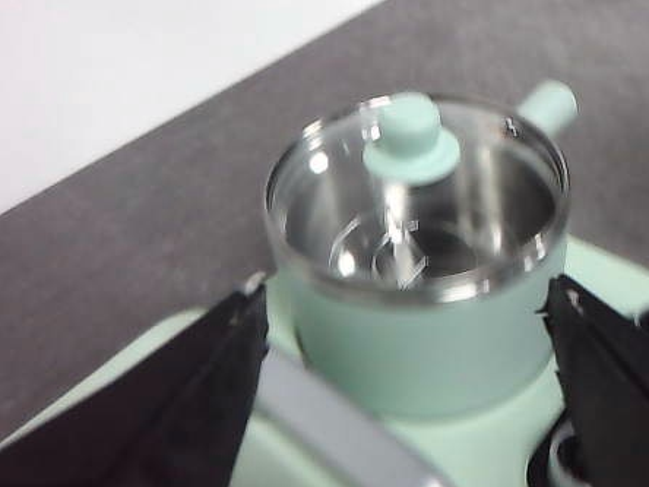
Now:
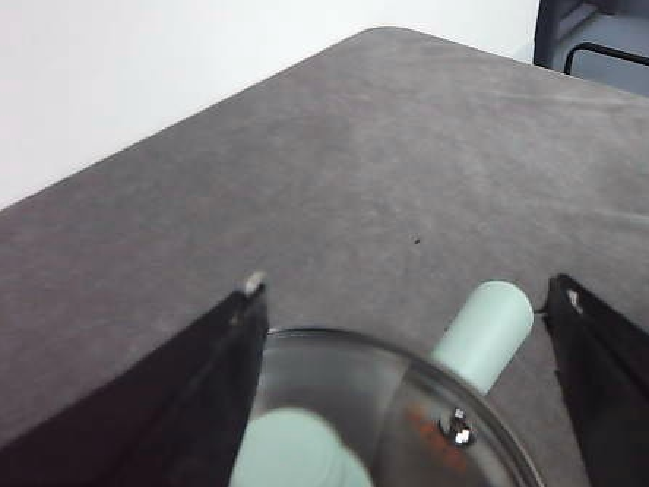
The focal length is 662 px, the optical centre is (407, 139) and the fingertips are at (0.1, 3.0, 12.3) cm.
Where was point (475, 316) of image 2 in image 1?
[539, 94]
